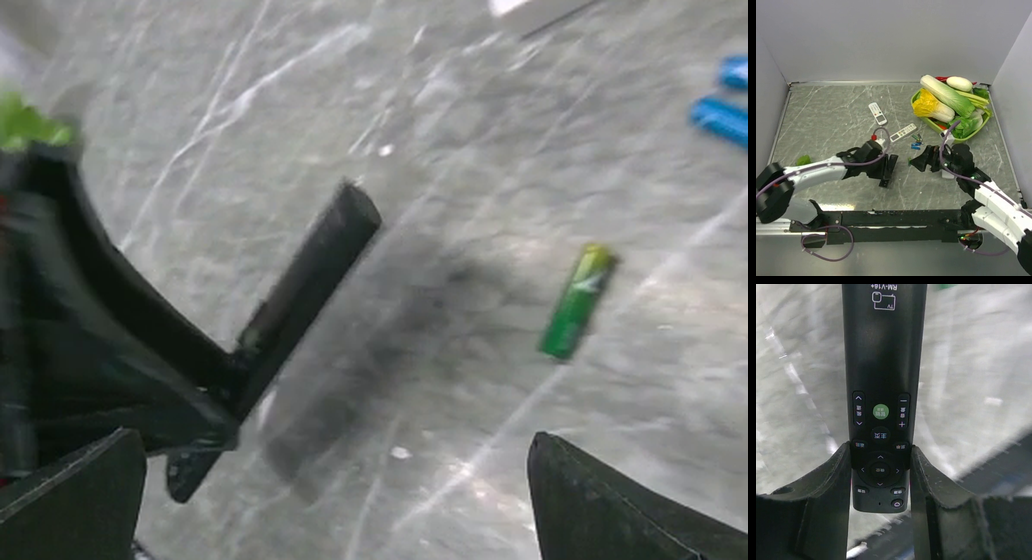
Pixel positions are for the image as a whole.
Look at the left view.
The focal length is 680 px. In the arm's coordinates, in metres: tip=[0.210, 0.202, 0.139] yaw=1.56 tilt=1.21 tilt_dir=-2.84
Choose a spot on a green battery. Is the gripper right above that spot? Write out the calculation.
Green battery: at (573, 300)
Spot straight below the gripper: (571, 476)
Gap right in the picture: about 0.009 m
Gap up in the picture: about 0.061 m
Picture right, in the arm's axes = (cos(yaw), sin(yaw)) = (cos(1.56), sin(1.56)) = (0.011, 1.000)
Picture up, in the arm's axes = (-sin(yaw), cos(yaw)) = (-1.000, 0.011)
Move = gap right * picture right + gap up * picture up = 0.009 * (0.011, 1.000) + 0.061 * (-1.000, 0.011) = (-0.061, 0.010) m
Target = tip + move = (0.210, 0.202) + (-0.061, 0.010) = (0.149, 0.212) m
Distance to move = sqrt((-0.061)^2 + 0.010^2) = 0.062 m
Lined up (within 0.02 m)? 0.062 >= 0.02, so no
